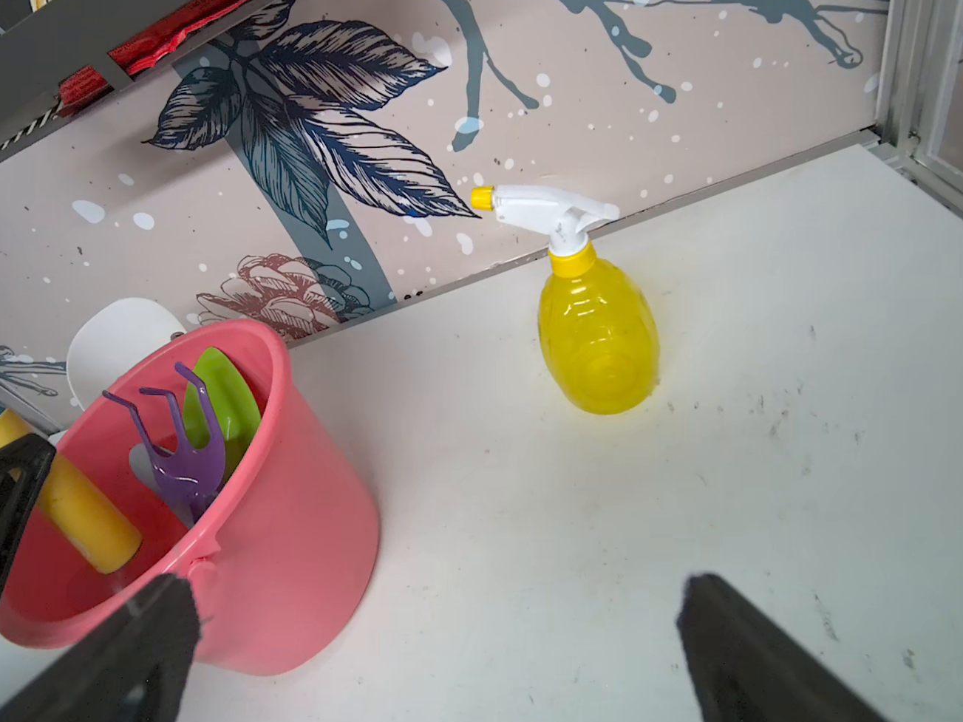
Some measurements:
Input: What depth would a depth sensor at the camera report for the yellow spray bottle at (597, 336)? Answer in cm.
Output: 35.5cm
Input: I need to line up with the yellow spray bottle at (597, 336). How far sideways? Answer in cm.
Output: right by 11.0cm
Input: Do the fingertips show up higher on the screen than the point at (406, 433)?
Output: no
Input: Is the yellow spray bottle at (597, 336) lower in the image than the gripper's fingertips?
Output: no
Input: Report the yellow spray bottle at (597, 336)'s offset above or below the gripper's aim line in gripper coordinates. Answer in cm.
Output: down by 8.4cm
